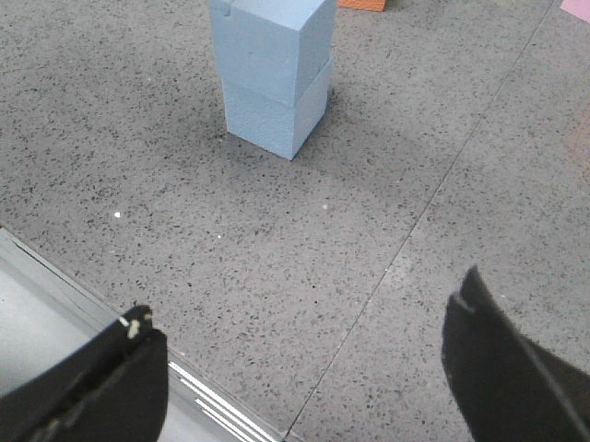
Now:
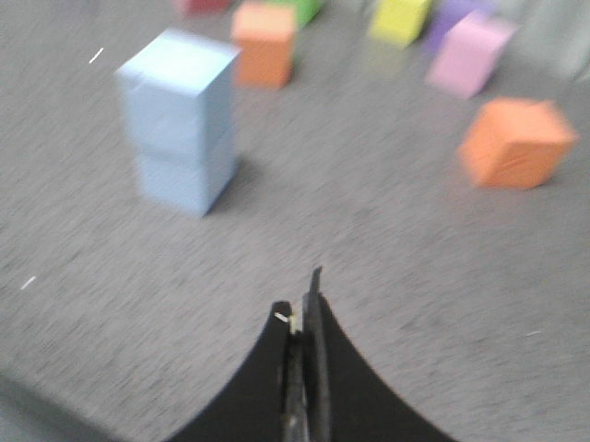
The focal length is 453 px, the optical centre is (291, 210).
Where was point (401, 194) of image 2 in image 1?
[518, 151]
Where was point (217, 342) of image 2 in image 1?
[301, 302]
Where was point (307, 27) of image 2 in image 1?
out of view
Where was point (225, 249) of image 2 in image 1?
[313, 199]
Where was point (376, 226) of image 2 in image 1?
[485, 187]
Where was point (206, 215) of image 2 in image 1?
[293, 160]
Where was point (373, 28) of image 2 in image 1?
out of view
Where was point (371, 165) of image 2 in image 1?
[485, 112]
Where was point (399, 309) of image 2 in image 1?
[504, 289]
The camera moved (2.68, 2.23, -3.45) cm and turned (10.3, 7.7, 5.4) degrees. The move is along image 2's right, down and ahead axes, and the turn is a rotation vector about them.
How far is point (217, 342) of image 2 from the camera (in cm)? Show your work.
Match in image 1: (301, 302)
Lens distortion: small
With the camera's turn undone = (301, 302) rotated by (-10.3, -7.7, -5.4) degrees = (252, 393)
Shift in y = 393 - 342 = 51 px
Pixels from centre = 393 - 210 = 183 px
Depth = (focal length · move down - pixels from centre · move ahead) / shift = (453 · 2.23 - 183 · (-3.45)) / 51 = (1010.19 - (-631.35)) / 51 = 1641.54 / 51 = 32.2 cm
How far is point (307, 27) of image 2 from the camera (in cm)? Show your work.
Match in image 1: out of view, so can't triangulate
Depth by eye ≈ 66.0 cm
